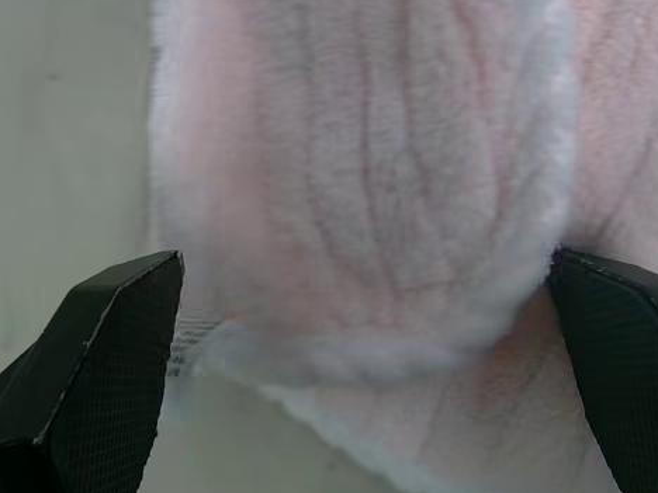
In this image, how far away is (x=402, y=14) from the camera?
0.280 ft

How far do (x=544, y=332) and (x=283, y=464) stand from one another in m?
0.070

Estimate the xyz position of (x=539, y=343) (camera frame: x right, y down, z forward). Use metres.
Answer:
(0.035, 0.016, 0.094)

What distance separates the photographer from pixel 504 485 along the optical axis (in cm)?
10.3

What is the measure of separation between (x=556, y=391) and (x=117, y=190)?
11.6cm

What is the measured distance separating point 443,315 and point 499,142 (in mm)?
30

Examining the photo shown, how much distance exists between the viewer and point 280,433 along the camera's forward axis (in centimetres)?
12.8

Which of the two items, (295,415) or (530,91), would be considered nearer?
(530,91)

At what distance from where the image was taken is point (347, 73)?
0.306ft

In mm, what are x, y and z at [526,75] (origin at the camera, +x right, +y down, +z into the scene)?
(30, -26, 83)

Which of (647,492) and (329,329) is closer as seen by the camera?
(647,492)

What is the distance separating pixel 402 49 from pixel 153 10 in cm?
7.1

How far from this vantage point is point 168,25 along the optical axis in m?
0.119

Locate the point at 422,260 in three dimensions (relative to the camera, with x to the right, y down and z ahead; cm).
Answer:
(1.6, 0.2, 9.4)

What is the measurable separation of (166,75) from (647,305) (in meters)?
0.102

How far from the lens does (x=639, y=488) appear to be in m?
0.076

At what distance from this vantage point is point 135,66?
134mm

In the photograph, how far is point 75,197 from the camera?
0.158 m

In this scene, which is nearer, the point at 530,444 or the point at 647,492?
the point at 647,492

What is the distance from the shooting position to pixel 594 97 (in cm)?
8.5

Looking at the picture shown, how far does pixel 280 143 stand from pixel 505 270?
46mm
